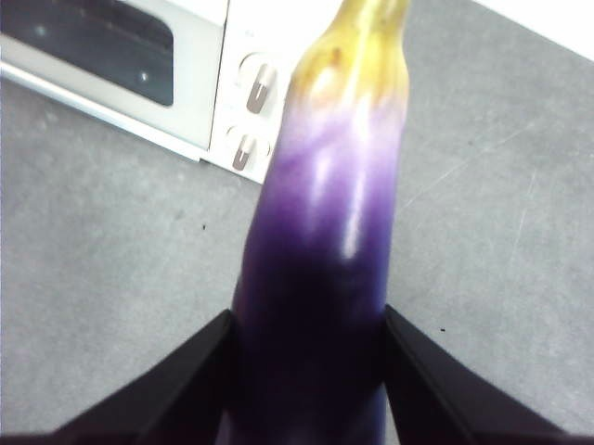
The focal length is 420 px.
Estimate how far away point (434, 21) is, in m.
0.620
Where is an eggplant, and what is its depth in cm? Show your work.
Pixel: (327, 209)
Opposite edges: (254, 218), (391, 227)
Apparent size = sqrt((391 - 254)^2 + (227 - 218)^2) = 137 px
Physical size: about 3.4 cm
Depth = focal length * physical size / apparent size = 420 * 3.4 / 137 = 10.4 cm
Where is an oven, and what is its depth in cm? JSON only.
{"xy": [200, 78], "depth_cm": 30.1}
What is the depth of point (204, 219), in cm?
39.1
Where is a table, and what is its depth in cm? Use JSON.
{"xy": [94, 241], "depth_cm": 35.4}
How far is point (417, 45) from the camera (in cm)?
58.6
